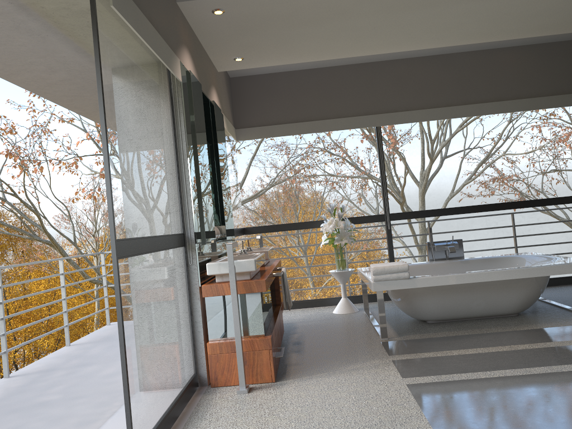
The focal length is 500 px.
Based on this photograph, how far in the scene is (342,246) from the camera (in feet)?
18.3

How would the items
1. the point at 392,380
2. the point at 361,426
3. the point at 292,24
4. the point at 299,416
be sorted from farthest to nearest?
the point at 292,24
the point at 392,380
the point at 299,416
the point at 361,426

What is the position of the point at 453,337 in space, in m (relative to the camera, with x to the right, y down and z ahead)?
(1.40, 1.07, 4.13)

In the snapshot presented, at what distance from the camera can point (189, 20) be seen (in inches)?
157

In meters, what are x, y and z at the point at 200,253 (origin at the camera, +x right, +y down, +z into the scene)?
(-0.62, 0.32, 3.60)

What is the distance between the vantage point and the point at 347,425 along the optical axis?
2.58 meters

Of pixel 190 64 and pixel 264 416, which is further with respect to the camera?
pixel 190 64

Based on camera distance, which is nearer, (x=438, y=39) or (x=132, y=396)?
(x=132, y=396)

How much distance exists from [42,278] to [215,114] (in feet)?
7.79

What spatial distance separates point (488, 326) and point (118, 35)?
477cm

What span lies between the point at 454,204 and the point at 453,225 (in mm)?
349

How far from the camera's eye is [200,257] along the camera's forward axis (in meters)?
3.57

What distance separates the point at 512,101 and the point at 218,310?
184 inches

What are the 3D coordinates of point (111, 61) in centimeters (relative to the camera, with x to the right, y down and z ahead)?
(-196, -166, 557)

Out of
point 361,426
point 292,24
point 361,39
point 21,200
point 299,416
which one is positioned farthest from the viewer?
point 21,200

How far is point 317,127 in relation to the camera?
6.22 m

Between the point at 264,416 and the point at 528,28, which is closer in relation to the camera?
the point at 264,416

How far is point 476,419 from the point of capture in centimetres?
251

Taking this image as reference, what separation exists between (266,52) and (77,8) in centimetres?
251

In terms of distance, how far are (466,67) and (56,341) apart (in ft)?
145

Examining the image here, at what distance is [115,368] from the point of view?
418cm

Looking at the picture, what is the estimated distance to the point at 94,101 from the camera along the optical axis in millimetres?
4355

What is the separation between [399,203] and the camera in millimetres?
18034
